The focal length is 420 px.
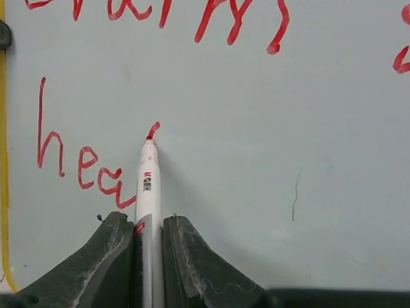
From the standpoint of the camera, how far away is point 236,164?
0.644ft

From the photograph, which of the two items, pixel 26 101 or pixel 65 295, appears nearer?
pixel 65 295

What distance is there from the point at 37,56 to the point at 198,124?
0.359 feet

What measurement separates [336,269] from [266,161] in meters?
0.056

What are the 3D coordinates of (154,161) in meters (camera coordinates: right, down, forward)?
(-0.023, 0.003, 0.188)

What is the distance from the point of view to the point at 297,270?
19.4cm

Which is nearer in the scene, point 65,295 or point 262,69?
point 65,295

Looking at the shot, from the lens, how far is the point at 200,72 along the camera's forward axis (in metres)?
0.194

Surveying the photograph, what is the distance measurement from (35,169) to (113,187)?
0.062 m

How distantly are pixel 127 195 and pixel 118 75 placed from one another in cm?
6.5

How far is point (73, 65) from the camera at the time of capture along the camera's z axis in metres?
0.224

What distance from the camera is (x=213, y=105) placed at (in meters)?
0.195

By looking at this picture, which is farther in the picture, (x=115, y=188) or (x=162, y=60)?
(x=115, y=188)

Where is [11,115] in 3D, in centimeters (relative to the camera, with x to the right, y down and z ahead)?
(-12.3, -2.4, 25.4)

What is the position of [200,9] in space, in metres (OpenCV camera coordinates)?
(-0.003, -0.064, 0.189)

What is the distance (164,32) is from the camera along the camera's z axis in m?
0.198

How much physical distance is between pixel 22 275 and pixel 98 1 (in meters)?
0.198

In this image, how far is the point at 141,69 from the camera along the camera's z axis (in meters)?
0.207

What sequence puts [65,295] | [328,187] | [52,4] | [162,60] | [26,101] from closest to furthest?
[65,295], [328,187], [162,60], [52,4], [26,101]

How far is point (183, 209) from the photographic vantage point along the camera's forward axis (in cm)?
21.3

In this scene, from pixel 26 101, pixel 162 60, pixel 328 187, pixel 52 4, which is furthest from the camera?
pixel 26 101

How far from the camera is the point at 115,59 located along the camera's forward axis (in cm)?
21.2

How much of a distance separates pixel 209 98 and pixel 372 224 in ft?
0.289
